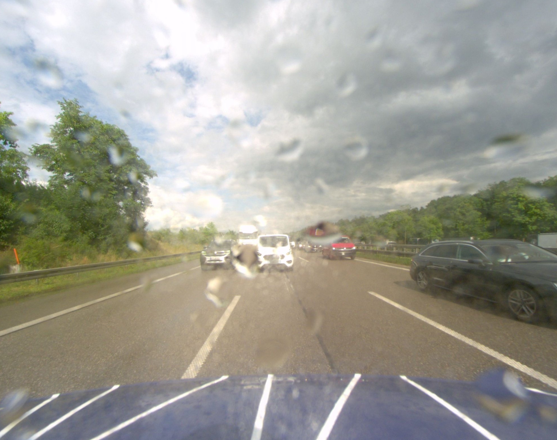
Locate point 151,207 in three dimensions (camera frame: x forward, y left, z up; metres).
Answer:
(26.26, 13.06, 1.20)

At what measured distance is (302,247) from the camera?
4470 cm

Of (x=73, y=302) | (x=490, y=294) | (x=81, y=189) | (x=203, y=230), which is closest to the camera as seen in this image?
(x=490, y=294)

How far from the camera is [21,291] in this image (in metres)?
8.50

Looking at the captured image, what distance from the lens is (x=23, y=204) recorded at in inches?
541

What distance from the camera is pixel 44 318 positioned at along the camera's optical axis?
5.75 m

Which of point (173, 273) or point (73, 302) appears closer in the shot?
point (73, 302)

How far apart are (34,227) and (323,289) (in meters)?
16.9

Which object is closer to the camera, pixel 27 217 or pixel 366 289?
pixel 366 289

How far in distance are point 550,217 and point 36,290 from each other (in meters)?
55.1

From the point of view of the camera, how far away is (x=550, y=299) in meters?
4.23

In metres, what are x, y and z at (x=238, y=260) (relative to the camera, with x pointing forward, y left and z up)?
(17.77, 2.80, -2.88)

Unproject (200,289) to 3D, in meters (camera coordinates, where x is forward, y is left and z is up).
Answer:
(9.17, 2.86, -2.57)

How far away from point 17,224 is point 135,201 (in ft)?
31.4

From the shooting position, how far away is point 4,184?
15.6 metres

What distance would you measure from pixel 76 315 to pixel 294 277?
816 centimetres

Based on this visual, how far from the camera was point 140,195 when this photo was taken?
2355cm

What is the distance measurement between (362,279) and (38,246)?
16.1 m

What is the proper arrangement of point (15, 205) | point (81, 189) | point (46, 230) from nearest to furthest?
point (15, 205), point (46, 230), point (81, 189)

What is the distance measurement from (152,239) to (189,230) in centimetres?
2570

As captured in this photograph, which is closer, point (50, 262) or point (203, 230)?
point (50, 262)

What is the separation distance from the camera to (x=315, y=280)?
10699 mm

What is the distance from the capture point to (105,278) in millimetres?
12128
